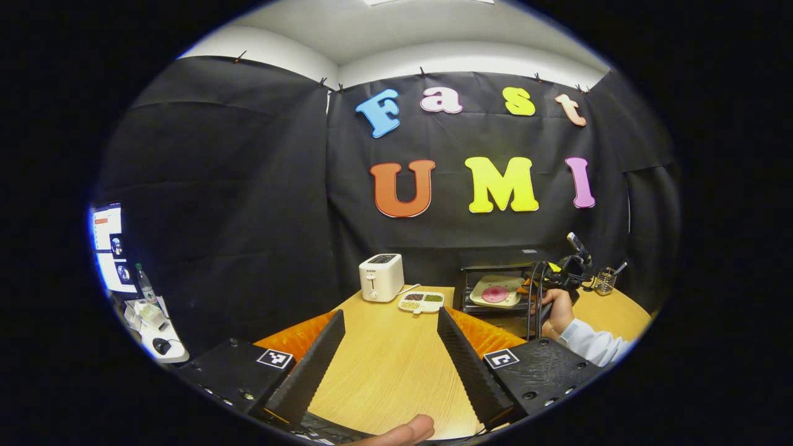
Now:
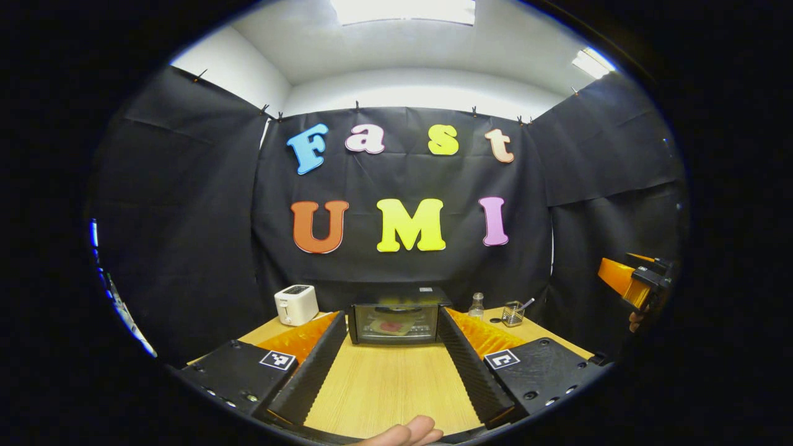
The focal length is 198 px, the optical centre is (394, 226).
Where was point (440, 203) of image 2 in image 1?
[528, 162]
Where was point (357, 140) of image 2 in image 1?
[432, 101]
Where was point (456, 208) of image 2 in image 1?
[545, 167]
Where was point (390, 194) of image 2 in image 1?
[477, 152]
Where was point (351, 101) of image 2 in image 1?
[414, 69]
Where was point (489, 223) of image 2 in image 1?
[577, 184]
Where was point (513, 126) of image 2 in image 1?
[576, 93]
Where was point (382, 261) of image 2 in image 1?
[473, 224]
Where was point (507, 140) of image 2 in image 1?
[575, 105]
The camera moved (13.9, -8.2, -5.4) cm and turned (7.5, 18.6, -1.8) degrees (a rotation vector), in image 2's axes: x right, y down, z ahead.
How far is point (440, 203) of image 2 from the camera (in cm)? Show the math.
Same point in image 1: (528, 162)
Lens distortion: too large to triangulate
Depth by eye: about 102.6 cm
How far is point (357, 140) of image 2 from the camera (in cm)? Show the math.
Same point in image 1: (432, 101)
Lens distortion: too large to triangulate
Depth by eye: about 103.0 cm
